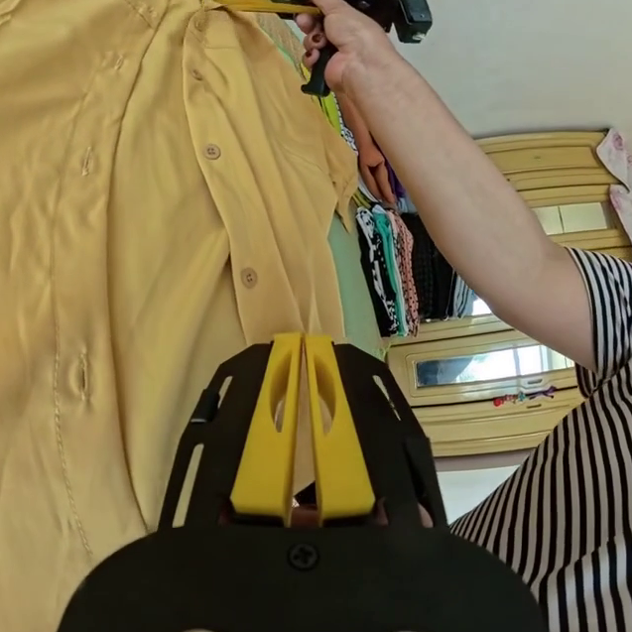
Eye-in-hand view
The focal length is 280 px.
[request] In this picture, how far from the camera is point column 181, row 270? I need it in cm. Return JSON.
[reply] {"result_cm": 15.9}
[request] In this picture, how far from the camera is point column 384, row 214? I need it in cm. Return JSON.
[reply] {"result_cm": 73.9}
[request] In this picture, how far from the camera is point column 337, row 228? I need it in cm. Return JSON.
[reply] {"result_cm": 53.6}
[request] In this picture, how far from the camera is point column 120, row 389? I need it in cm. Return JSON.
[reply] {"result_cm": 10.7}
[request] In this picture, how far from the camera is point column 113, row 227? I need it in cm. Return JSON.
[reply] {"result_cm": 12.0}
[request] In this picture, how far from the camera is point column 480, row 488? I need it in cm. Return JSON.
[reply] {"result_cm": 139.2}
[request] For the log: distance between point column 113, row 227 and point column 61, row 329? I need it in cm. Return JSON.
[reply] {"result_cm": 6.3}
